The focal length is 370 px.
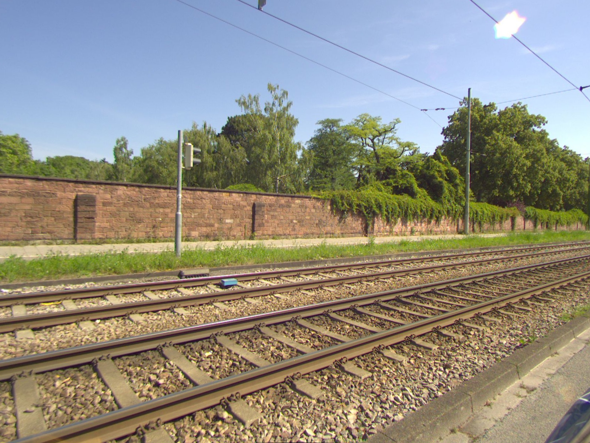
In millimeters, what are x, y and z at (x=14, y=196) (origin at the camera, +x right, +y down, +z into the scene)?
(-8466, -717, 11108)

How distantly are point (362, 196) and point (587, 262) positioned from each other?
34.1 ft

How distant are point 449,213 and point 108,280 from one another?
2620 cm

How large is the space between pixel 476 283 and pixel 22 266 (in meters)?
9.77

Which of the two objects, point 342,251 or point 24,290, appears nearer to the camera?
point 24,290

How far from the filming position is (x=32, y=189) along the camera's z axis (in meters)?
11.3

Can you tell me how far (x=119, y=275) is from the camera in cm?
747

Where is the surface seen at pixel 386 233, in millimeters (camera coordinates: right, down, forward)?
(5686, 727, 22803)

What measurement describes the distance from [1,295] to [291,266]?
634 cm

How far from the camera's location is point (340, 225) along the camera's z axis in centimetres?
2002

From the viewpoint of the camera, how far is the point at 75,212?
39.3 ft

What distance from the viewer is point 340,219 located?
20.1 m

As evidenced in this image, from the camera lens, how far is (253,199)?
54.0ft

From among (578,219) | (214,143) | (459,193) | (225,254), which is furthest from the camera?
(578,219)

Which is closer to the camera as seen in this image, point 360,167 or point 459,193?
point 459,193

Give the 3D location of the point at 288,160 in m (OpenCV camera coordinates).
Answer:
(-0.61, -5.76, 35.66)

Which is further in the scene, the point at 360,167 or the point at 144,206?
the point at 360,167

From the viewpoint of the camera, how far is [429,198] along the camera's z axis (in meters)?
26.5

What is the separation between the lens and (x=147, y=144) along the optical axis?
60.7m

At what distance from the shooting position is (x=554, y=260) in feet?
48.5

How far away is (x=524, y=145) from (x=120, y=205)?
52.7 meters

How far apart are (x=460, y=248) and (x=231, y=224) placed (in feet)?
33.5

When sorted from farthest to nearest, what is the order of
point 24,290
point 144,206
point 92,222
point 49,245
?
point 144,206
point 92,222
point 49,245
point 24,290
